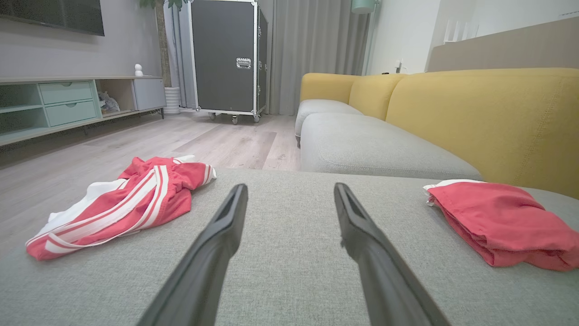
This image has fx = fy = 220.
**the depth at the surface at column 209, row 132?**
87.8in from the camera.

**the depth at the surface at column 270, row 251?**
10.0in from the camera.

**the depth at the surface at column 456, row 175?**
27.1in from the camera.

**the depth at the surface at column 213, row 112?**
103.8in from the camera.

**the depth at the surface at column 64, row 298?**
7.5in from the camera.

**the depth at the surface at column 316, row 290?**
8.4in from the camera.

